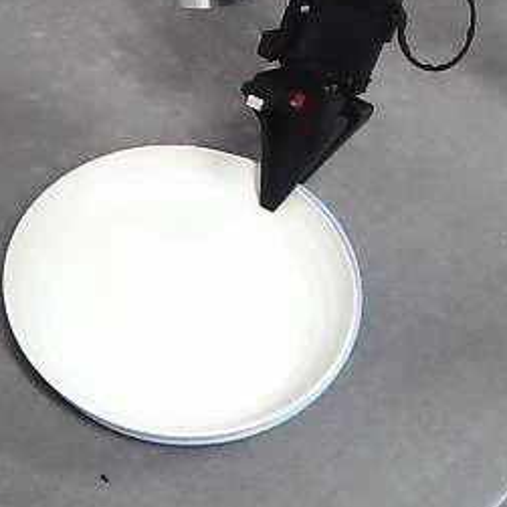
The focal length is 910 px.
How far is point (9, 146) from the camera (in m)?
0.620
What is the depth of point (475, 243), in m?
0.616
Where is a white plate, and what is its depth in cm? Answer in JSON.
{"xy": [190, 316], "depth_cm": 55.3}
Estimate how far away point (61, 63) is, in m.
0.672
